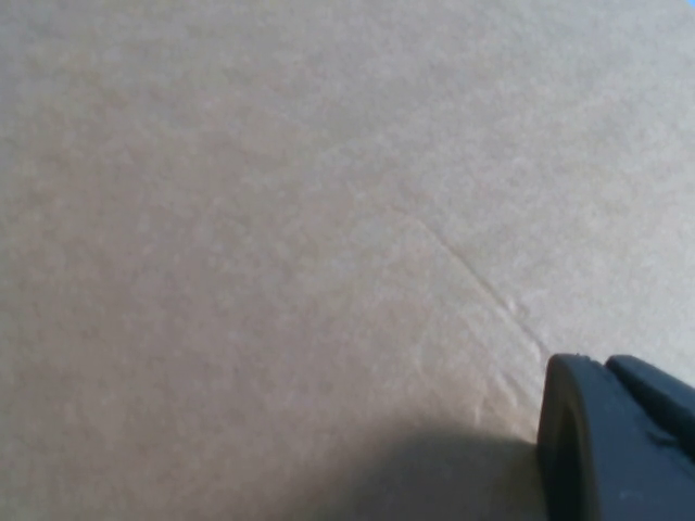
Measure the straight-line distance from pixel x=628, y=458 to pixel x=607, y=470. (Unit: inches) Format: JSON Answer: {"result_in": 0.2}
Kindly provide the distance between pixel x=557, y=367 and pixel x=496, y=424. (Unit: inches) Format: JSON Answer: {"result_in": 0.9}
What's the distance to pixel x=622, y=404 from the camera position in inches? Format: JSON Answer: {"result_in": 3.9}
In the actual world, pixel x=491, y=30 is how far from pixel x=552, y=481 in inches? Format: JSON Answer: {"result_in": 5.5}
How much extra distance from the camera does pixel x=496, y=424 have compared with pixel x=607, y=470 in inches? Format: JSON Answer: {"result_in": 2.0}
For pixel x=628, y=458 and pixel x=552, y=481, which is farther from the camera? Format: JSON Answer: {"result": "pixel x=552, y=481"}
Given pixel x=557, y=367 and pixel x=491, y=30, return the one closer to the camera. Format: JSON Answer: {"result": "pixel x=557, y=367"}
